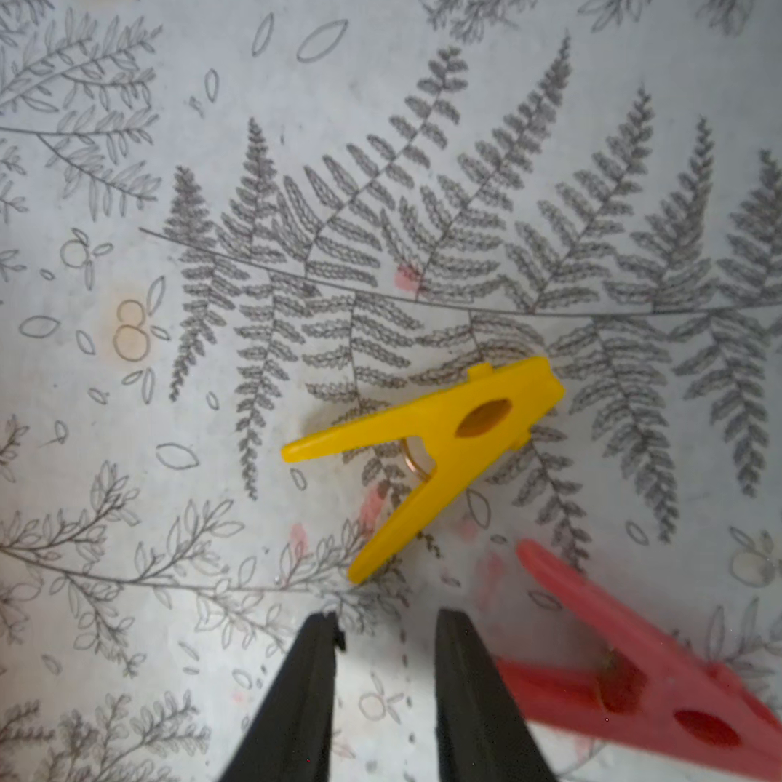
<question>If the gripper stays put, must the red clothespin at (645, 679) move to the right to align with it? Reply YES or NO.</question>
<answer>NO.</answer>
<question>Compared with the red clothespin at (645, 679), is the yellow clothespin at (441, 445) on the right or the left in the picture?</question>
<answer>Left.</answer>
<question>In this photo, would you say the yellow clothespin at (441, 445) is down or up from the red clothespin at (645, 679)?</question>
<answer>Up.</answer>
